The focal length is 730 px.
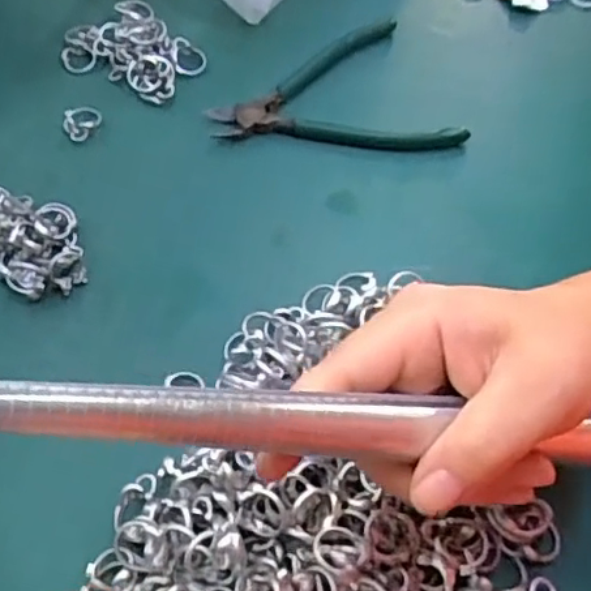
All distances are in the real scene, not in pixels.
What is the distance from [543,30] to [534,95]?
0.227ft

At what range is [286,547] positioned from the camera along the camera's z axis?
30.7 centimetres

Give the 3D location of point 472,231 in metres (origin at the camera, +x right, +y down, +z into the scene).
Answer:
(0.095, -0.036, 0.421)

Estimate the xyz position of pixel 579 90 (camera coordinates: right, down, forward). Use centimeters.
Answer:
(16.8, -12.4, 46.6)

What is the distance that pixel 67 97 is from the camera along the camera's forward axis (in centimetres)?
47.7

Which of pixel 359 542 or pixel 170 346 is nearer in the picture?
pixel 359 542

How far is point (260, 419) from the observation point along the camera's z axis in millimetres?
213

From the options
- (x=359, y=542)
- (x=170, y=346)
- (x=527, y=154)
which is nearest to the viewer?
(x=359, y=542)

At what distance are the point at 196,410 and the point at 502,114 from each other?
1.067ft

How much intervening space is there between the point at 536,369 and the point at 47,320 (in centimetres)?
24.4

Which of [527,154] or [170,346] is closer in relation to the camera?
[170,346]

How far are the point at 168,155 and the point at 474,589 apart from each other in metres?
0.29

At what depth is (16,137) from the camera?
47.2 centimetres

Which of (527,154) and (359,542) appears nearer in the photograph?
(359,542)

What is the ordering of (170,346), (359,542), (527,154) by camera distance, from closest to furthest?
(359,542)
(170,346)
(527,154)

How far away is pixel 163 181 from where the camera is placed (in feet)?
1.46

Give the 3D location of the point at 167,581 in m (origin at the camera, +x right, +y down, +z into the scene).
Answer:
(-0.052, 0.114, 0.289)

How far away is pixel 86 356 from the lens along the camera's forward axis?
36.0cm

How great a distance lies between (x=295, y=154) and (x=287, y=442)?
0.26m

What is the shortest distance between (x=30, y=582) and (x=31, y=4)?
0.43 meters

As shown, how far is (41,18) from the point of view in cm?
52.1

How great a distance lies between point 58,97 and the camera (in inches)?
18.84

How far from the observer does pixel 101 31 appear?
1.611 ft
